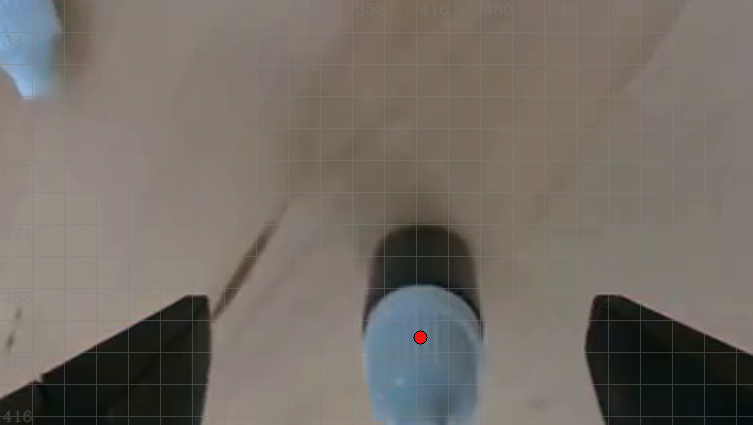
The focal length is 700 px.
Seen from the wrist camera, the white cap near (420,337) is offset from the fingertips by 5 mm to the right.
